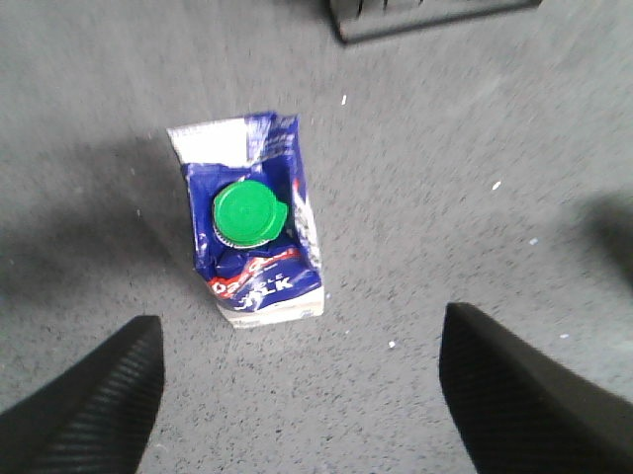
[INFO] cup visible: False
[INFO] range to the milk (cm): 23
[INFO] the spot at (284,30) camera depth (cm): 52
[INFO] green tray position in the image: Not in view
